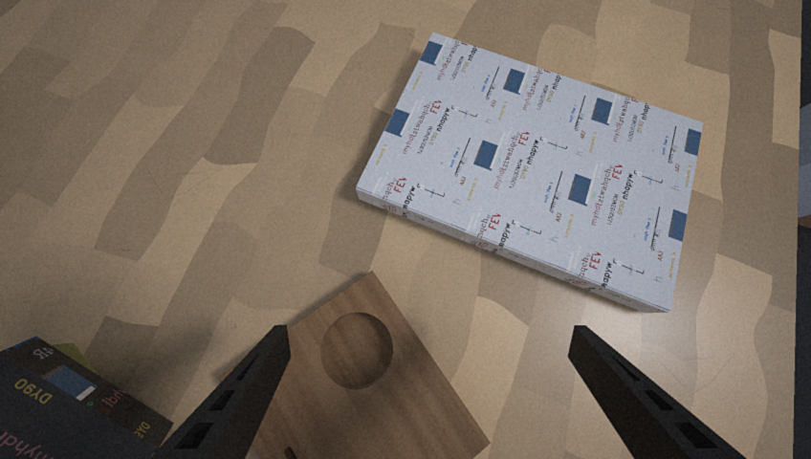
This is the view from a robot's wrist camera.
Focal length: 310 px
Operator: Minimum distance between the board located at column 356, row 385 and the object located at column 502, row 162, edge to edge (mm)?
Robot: 41 millimetres
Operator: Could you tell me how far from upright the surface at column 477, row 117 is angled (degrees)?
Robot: 90 degrees
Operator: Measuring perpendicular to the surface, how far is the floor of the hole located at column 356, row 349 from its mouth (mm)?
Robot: 11 millimetres
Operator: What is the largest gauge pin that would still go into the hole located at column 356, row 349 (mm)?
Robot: 40 millimetres
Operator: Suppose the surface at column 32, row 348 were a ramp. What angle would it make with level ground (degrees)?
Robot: 90 degrees
